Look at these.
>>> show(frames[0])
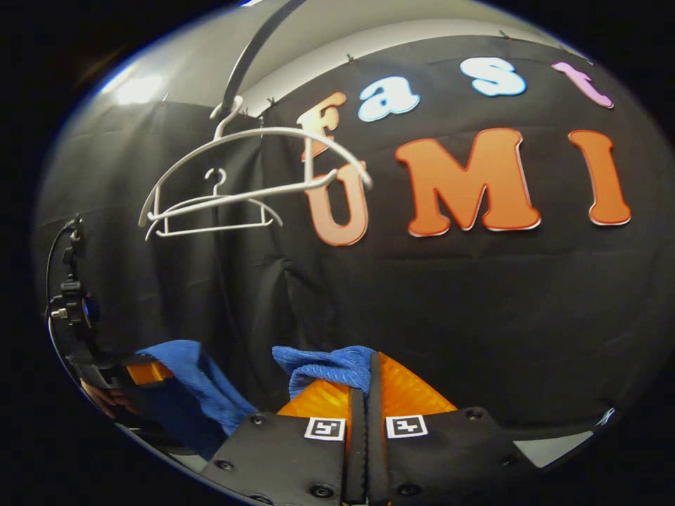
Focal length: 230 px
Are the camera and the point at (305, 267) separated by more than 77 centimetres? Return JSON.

{"estimate": true}

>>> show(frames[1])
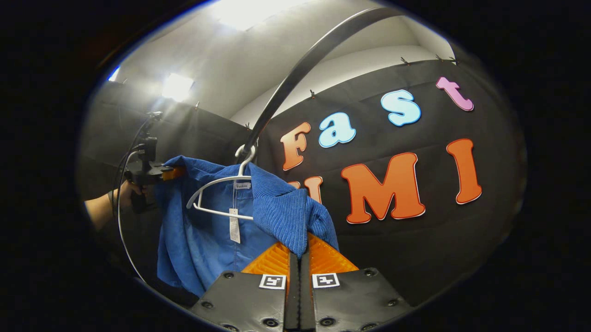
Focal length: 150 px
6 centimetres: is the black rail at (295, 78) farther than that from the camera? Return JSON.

{"estimate": true}

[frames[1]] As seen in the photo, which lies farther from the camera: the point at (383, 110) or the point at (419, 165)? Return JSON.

{"estimate": "point at (383, 110)"}

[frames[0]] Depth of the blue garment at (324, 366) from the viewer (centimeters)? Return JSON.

{"estimate_cm": 11.6}

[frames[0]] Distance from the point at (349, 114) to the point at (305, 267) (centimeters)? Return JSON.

{"estimate_cm": 75.7}

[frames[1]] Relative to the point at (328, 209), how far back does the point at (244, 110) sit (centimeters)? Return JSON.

{"estimate_cm": 171.6}

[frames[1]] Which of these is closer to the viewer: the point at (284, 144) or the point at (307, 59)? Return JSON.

{"estimate": "point at (307, 59)"}

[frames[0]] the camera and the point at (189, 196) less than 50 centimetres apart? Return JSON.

{"estimate": false}

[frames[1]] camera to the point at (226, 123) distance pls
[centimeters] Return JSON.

{"estimate_cm": 116.3}

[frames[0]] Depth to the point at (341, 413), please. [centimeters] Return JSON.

{"estimate_cm": 7.4}

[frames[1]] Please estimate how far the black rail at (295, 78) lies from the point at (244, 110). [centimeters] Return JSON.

{"estimate_cm": 274.6}

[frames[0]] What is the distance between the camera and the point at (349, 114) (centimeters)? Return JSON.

{"estimate_cm": 71.6}

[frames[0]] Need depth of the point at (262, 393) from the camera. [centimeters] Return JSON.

{"estimate_cm": 83.6}

